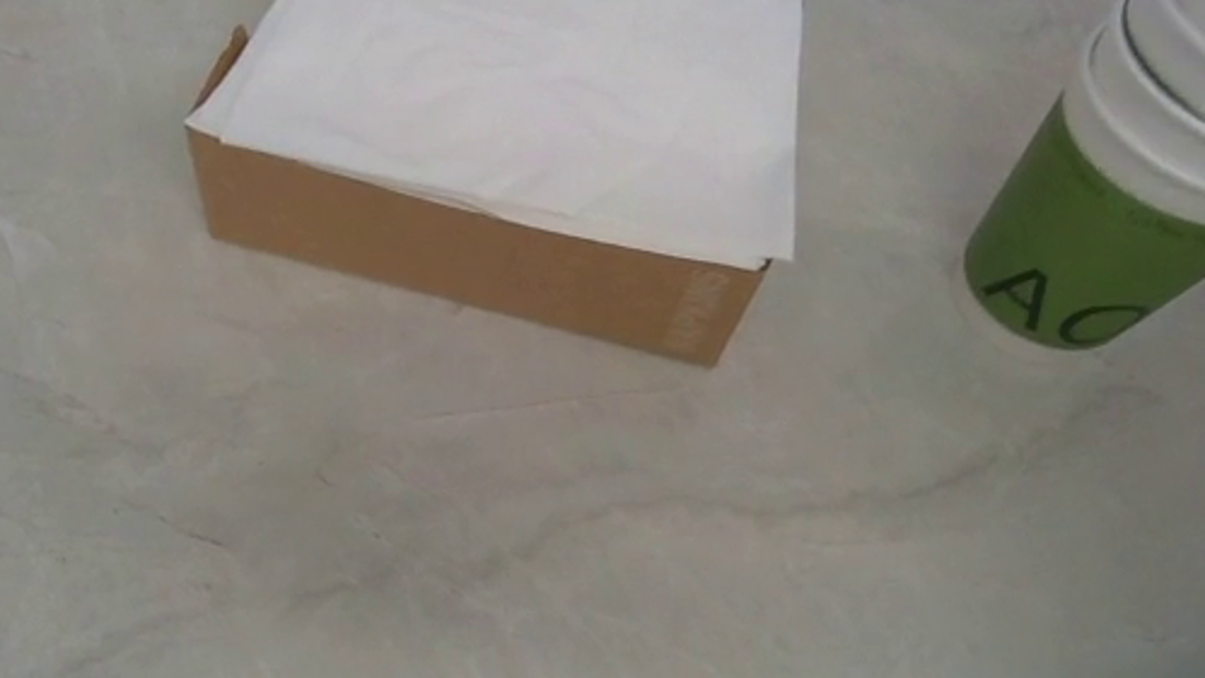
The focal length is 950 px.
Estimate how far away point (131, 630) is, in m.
0.295
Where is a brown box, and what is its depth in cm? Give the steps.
Pixel: (655, 302)
Edge pixels: (198, 186), (738, 319)
Apparent span = √((738 − 198)² + (319 − 186)²) = 556 px
Physical span ≈ 20.0 cm
Depth = focal length × physical span / apparent span = 950 × 20.0 / 556 = 34.2 cm
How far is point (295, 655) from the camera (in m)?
0.295
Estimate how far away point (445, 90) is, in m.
0.340
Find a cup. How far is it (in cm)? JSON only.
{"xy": [1099, 225], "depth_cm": 30.7}
